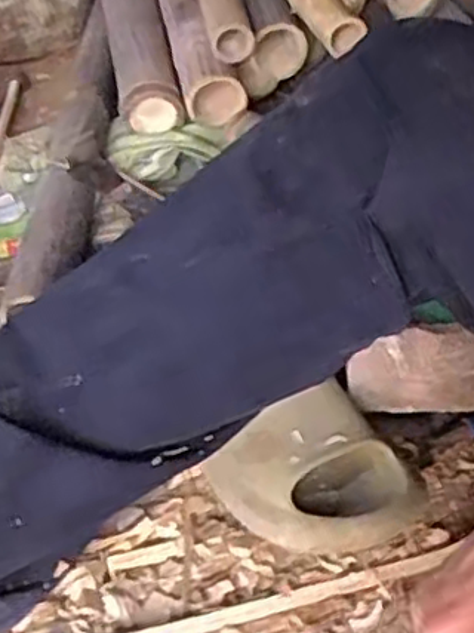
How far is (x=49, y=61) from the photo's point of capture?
3.362 feet

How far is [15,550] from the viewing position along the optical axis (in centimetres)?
47.2

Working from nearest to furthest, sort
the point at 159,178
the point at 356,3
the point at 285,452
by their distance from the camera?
1. the point at 285,452
2. the point at 159,178
3. the point at 356,3

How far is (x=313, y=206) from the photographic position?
0.480m

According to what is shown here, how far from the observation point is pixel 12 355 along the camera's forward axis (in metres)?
0.487

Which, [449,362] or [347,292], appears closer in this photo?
[347,292]

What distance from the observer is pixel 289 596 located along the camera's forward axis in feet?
1.672

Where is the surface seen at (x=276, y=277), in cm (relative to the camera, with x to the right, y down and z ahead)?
(2.2, -2.2, 48.0)

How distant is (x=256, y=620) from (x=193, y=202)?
0.819 feet

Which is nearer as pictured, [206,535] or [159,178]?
[206,535]

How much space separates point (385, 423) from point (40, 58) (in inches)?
26.24

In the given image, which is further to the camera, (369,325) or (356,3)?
(356,3)

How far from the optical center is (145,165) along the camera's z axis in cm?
80.4

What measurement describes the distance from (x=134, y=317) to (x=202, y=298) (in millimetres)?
41

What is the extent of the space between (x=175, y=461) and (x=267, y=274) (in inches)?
4.77

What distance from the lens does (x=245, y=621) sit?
501 millimetres

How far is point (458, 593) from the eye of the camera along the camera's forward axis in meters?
0.341

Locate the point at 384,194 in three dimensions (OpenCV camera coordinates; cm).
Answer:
(8.1, -6.7, 46.7)

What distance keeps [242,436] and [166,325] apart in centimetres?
9.1

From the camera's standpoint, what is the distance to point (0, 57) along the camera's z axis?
102.2 cm

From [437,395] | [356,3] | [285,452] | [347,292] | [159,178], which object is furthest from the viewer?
[356,3]

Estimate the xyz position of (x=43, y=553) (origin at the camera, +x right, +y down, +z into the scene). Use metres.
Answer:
(-0.107, 0.131, 0.482)

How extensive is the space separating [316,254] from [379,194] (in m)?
0.048
